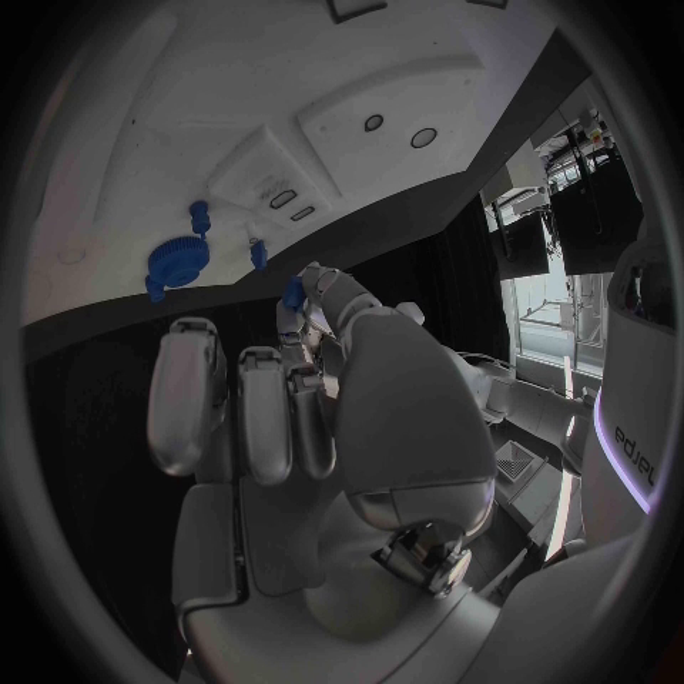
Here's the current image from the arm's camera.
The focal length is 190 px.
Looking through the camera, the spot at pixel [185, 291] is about 9.2 inches away.
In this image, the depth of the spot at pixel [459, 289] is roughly 45.2 inches.
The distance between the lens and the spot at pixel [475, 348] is 45.3 inches.
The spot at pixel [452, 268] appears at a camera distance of 45.0 inches.
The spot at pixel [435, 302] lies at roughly 48.3 inches from the camera.
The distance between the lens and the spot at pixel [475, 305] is 44.2 inches.
